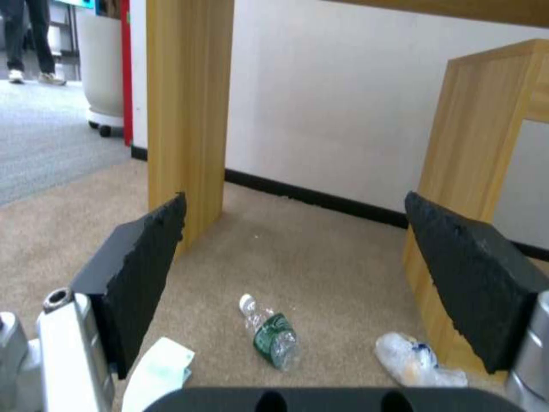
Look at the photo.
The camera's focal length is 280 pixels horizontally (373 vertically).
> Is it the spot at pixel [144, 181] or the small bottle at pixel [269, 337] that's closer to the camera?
small bottle at pixel [269, 337]
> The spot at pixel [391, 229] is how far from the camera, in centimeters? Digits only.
110.4
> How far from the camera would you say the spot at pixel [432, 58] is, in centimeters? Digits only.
98.0
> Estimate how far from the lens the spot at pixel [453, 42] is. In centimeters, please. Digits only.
95.4
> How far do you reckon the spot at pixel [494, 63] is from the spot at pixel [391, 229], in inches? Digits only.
25.2
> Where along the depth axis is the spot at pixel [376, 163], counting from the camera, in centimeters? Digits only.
110.5
